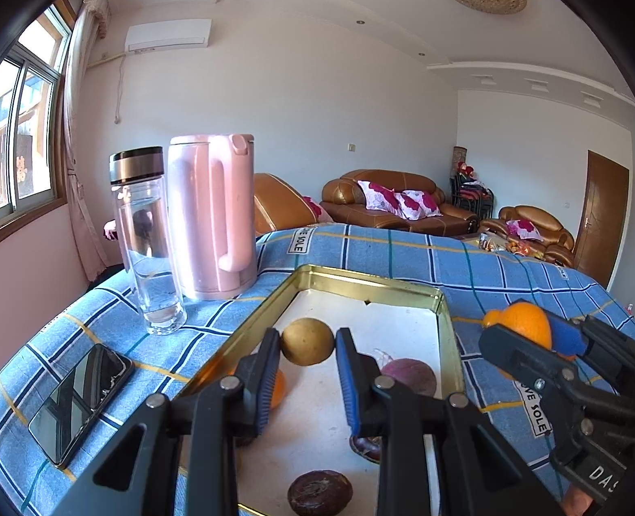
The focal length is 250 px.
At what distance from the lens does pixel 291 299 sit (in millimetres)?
325

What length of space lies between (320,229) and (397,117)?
3324 millimetres

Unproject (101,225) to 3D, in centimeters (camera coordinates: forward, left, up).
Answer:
(160.3, 194.6, 33.4)

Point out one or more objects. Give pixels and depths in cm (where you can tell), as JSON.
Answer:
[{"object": "yellow-green round fruit", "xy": [307, 341], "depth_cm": 11.0}, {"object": "pink kettle", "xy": [213, 217], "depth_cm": 28.3}, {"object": "gold-rimmed tin tray", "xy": [367, 282], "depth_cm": 32.1}, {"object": "orange", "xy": [522, 320]}, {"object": "purple fruit", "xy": [410, 376], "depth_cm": 16.0}, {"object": "clear water bottle", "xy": [146, 239]}]

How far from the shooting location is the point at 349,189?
2.524 m

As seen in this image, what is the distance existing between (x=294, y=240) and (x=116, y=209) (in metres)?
0.293

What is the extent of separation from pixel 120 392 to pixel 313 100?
9.339 ft

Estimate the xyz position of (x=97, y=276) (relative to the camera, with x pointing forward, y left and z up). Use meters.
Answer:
(1.505, 1.887, -0.120)

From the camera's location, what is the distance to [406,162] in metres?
3.269

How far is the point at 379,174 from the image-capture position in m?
2.819

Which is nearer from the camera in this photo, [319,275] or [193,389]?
[193,389]

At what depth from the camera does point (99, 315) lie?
0.221 meters

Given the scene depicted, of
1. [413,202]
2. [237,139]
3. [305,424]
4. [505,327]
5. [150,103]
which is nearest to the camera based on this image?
[505,327]

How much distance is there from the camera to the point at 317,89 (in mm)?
2287

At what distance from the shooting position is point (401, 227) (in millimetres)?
2223

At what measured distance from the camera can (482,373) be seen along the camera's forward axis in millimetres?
212

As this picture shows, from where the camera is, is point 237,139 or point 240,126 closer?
point 237,139

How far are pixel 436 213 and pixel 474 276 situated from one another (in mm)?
2817
